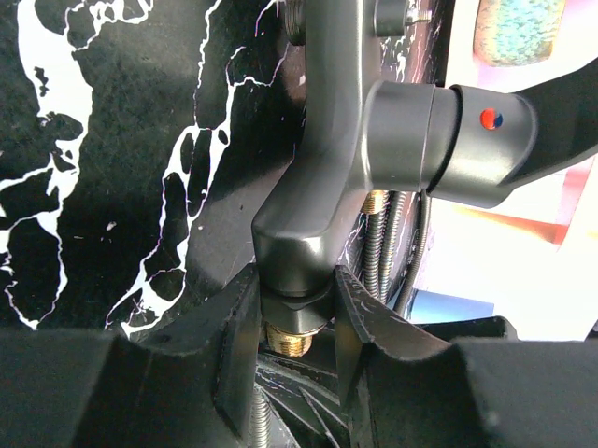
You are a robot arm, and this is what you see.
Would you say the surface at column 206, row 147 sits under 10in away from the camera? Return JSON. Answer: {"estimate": true}
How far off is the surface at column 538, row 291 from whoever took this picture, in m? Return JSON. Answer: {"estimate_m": 0.751}
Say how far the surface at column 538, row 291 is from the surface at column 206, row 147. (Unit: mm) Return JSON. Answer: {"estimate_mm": 826}
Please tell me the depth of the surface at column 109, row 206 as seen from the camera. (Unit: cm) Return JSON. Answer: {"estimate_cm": 11.1}
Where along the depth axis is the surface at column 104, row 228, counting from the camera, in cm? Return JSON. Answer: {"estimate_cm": 11.1}
